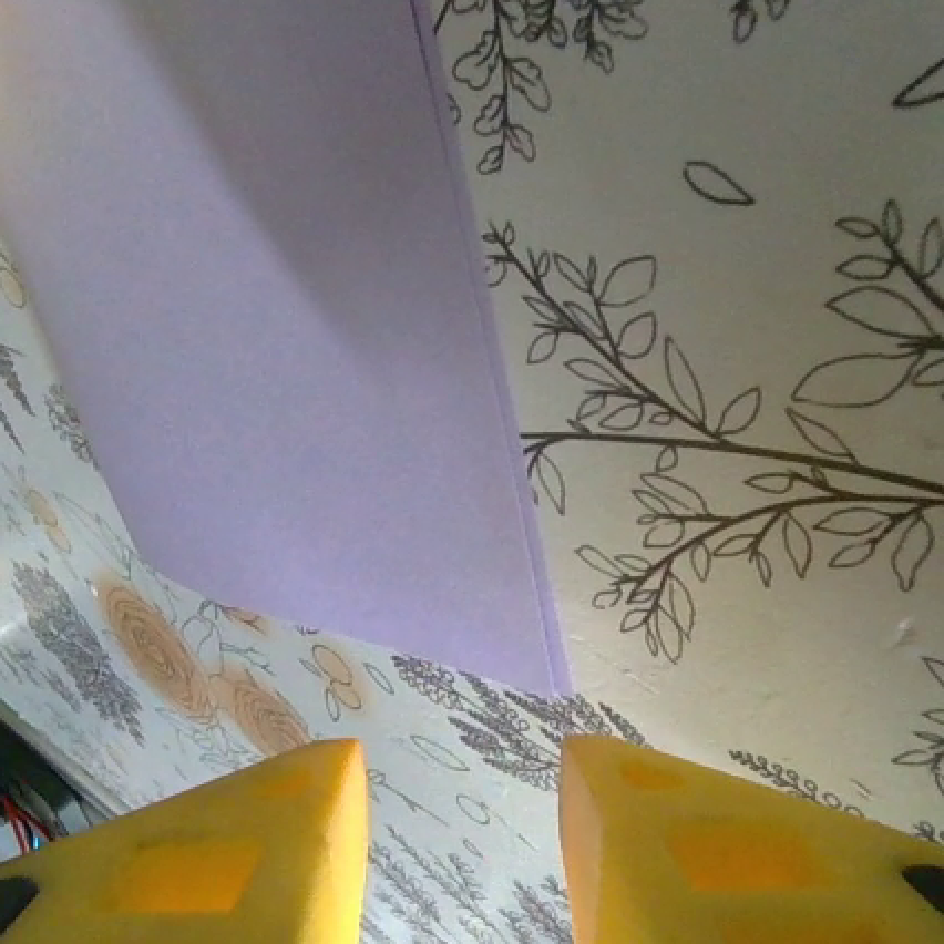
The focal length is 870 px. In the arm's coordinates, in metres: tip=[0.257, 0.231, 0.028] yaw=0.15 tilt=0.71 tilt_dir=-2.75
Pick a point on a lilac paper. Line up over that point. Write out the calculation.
Lilac paper: at (198, 103)
Where the gripper would land: (562, 670)
Gap right in the image ≈ -0.050 m
Gap up in the image ≈ 0.060 m
Image right, in the arm's axes = (cos(yaw), sin(yaw)) = (cos(0.15), sin(0.15)) = (0.989, 0.149)
Image up, in the arm's axes = (-sin(yaw), cos(yaw)) = (-0.149, 0.989)
Move = gap right × image right + gap up × image up = -0.050 × (0.989, 0.149) + 0.060 × (-0.149, 0.989) = (-0.058, 0.052) m
New position = tip + move = (0.257, 0.231) + (-0.058, 0.052) = (0.199, 0.283) m
Length of the move = √((-0.058)² + 0.052²) = 0.078 m
Already lined up (within 0.02 m)? 0.078 ≥ 0.02, so no
